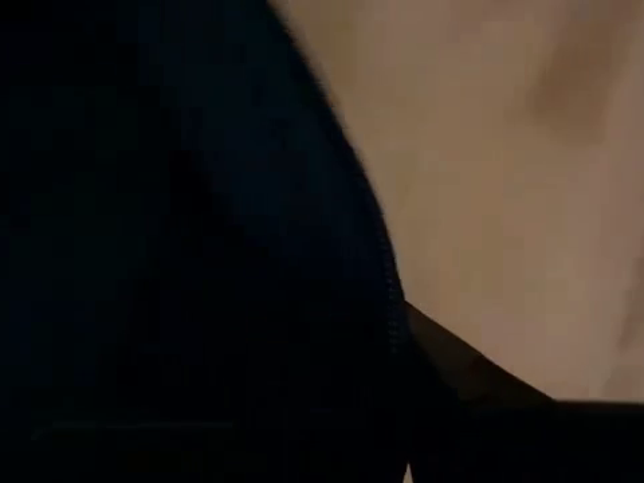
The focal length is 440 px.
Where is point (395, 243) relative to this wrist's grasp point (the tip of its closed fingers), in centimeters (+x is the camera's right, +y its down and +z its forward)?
(2.0, -1.9, 8.5)

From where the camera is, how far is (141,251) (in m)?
0.157

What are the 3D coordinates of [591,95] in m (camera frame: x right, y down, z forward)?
(0.142, -0.077, 0.224)

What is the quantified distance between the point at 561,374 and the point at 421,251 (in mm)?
97

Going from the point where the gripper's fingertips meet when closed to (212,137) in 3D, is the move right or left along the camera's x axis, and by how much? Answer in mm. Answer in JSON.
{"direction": "left", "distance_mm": 50}

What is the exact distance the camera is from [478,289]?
0.203 meters

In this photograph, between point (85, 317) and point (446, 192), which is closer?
point (85, 317)

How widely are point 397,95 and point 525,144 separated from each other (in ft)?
0.232

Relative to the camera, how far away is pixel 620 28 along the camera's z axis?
0.231 metres

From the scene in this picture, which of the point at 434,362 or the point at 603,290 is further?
the point at 603,290

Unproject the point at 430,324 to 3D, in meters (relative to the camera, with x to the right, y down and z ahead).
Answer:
(0.022, 0.017, 0.088)

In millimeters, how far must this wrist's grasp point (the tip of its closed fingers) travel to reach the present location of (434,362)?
40

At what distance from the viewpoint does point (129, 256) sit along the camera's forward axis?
157mm

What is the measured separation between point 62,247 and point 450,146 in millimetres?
166

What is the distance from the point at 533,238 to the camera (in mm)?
211

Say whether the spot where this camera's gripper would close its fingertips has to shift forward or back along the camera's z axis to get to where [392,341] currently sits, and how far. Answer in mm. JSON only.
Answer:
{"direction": "back", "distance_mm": 21}

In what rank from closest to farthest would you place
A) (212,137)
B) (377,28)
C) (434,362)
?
1. (434,362)
2. (212,137)
3. (377,28)

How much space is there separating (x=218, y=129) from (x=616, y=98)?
214 mm

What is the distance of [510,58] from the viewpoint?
0.699 feet

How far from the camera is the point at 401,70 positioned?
19.9 cm

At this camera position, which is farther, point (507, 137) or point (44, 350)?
point (507, 137)

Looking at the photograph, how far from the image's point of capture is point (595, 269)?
21.9 centimetres

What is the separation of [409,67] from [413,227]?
74 mm

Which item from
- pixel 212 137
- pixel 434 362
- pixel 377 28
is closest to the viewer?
pixel 434 362

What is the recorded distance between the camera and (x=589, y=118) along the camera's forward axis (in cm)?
22.3

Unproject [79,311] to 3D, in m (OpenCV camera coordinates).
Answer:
(-0.086, 0.025, 0.157)

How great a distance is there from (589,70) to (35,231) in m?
0.266
